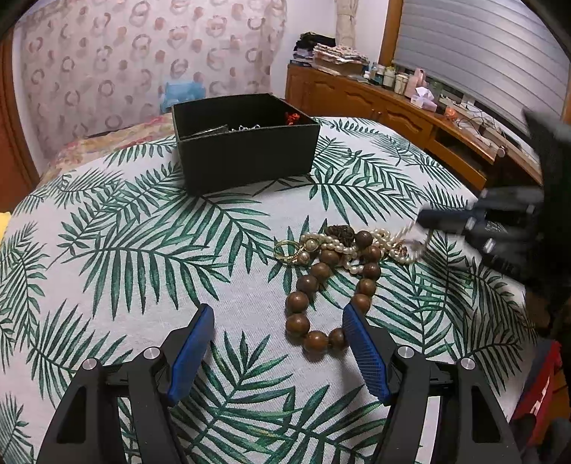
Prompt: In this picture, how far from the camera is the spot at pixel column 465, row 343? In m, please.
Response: 0.125 m.

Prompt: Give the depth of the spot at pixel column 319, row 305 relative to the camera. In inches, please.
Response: 5.6 in.

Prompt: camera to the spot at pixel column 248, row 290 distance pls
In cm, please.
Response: 14.3 cm.

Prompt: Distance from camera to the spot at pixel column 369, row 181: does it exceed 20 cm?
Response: Yes.

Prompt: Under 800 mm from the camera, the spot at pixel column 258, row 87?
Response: No.

